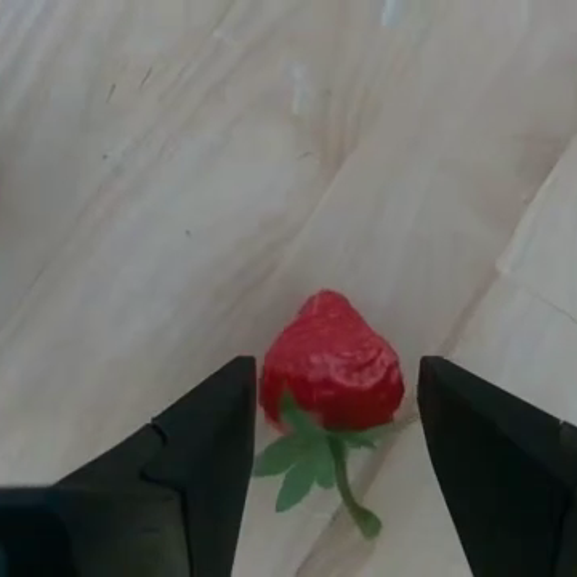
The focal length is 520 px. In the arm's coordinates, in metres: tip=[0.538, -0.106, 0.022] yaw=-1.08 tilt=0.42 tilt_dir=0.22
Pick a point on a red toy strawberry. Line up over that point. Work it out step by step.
Red toy strawberry: at (330, 361)
Going straight down, the gripper lands at: (342, 383)
Error right in the picture ≈ -0.004 m
Error up in the picture ≈ 0.005 m
Picture right, in the arm's axes = (cos(yaw), sin(yaw)) = (cos(-1.08), sin(-1.08)) = (0.471, -0.882)
Picture up, in the arm's axes = (-sin(yaw), cos(yaw)) = (0.882, 0.471)
Move = error right × picture right + error up × picture up = -0.004 × (0.471, -0.882) + 0.005 × (0.882, 0.471) = (0.003, 0.006) m
New position = tip + move = (0.538, -0.106) + (0.003, 0.006) = (0.541, -0.100) m
Distance to move = √(0.003² + 0.006²) = 0.007 m
Lined up before moving (within 0.02 m)? 0.007 < 0.02, so yes
